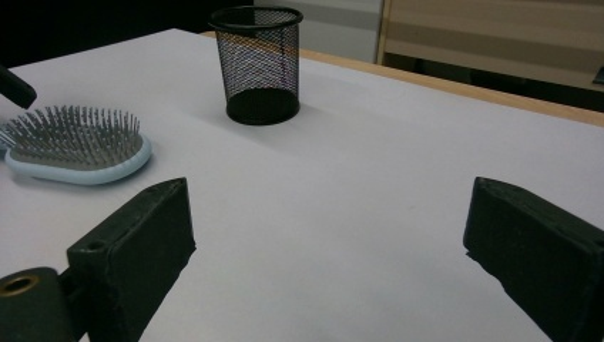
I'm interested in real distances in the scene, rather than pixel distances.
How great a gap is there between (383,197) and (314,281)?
0.294ft

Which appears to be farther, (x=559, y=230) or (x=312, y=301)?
(x=312, y=301)

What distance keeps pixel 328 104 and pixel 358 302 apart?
0.240 m

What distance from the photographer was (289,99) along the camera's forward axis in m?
0.320

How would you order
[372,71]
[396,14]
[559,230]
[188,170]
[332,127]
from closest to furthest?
[559,230]
[188,170]
[332,127]
[372,71]
[396,14]

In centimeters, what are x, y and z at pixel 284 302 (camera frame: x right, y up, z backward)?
(-0.9, -7.2, -16.8)

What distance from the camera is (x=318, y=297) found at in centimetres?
17.0

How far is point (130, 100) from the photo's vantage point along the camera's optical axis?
0.371 meters

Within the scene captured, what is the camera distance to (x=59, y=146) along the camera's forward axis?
23.8 centimetres

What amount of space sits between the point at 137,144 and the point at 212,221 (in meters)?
0.104

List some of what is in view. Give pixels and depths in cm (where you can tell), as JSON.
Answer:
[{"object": "mesh cup", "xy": [258, 64]}, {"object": "hairbrush", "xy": [76, 147], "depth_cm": 23.8}]

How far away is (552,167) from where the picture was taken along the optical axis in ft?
0.851

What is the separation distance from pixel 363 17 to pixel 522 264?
4.989 ft

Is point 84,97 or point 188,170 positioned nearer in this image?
point 188,170

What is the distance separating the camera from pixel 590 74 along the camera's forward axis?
1077 mm

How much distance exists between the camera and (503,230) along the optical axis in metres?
0.080

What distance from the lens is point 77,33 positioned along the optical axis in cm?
115.1

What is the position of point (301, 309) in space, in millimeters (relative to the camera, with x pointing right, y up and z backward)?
(0, -74, -165)
